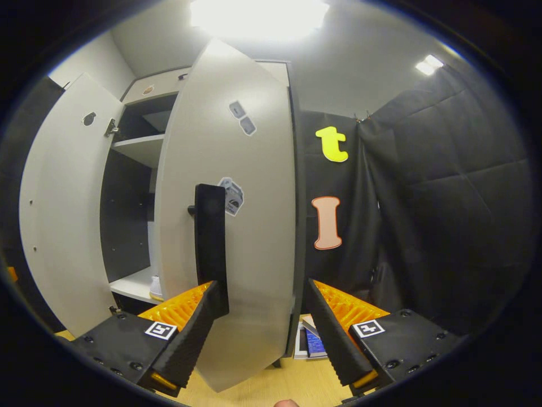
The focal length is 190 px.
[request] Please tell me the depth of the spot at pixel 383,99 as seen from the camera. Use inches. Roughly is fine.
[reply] 33 inches
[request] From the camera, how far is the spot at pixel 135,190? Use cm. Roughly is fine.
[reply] 48 centimeters
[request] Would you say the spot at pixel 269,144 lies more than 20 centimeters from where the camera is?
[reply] yes
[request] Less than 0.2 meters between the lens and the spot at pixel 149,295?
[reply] no
